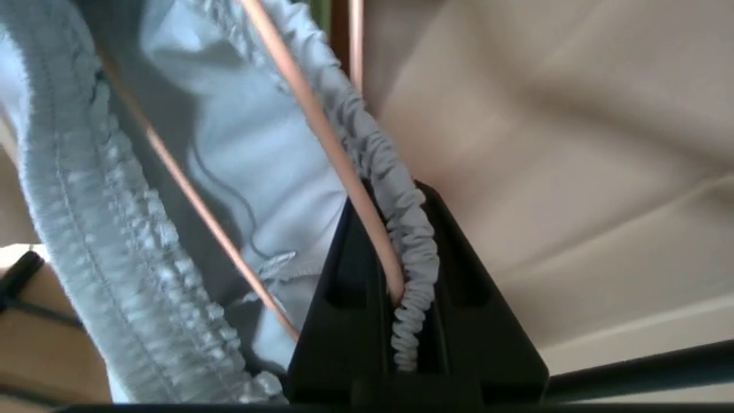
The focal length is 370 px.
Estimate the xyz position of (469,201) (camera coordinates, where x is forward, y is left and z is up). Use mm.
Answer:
(396, -112, 9)

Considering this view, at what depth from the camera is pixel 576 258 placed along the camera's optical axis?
0.405 m

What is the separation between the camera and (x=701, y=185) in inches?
11.61

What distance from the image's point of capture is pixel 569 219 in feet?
1.212

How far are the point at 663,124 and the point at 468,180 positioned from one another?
16.0cm

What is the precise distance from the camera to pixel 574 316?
48.2 centimetres

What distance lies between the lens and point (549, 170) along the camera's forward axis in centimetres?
33.3

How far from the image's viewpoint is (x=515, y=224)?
0.400 meters

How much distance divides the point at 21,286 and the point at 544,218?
1.151 meters

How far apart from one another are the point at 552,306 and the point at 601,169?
0.771 feet

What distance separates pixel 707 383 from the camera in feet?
0.736

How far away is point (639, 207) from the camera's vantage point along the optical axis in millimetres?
331

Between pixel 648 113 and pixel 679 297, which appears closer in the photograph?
pixel 648 113

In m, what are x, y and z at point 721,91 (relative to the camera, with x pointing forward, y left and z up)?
(0.242, -0.237, 0.079)

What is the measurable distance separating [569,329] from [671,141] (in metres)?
0.324

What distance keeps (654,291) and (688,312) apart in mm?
52

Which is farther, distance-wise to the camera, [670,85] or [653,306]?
[653,306]

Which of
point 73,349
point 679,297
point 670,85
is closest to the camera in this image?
point 670,85

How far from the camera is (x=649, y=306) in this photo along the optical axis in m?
0.424

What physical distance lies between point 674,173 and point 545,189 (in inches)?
3.83

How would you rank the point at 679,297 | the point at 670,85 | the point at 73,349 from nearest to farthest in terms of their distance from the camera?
the point at 670,85 → the point at 679,297 → the point at 73,349

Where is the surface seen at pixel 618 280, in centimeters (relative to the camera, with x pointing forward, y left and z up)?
(40.8, -28.2, -7.8)

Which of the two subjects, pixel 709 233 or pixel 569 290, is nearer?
pixel 709 233
